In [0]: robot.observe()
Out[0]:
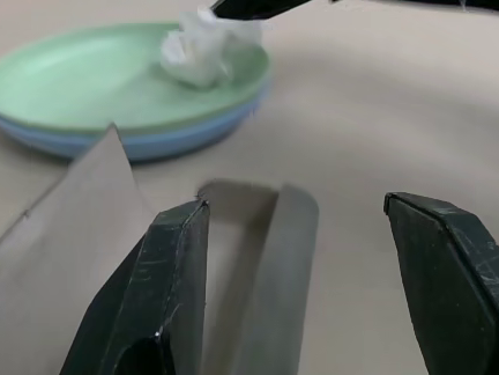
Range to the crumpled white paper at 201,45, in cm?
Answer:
31.0 centimetres
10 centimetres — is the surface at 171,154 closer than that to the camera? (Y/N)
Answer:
N
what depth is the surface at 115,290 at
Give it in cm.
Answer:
6.9 centimetres
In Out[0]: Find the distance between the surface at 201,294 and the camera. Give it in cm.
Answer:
8.8 centimetres
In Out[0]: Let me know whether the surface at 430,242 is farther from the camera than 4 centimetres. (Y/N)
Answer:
Y
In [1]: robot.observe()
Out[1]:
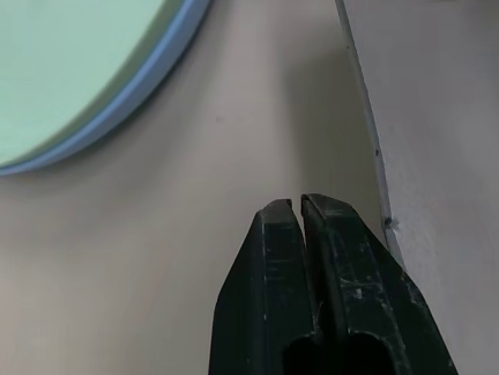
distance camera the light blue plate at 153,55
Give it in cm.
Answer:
15.1 centimetres
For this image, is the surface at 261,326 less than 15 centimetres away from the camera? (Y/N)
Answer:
Y
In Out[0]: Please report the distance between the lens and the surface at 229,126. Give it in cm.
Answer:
27.5 centimetres
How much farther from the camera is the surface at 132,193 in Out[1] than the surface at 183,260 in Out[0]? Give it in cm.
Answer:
9.8 centimetres
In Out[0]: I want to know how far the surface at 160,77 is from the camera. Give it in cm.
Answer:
34.5 centimetres
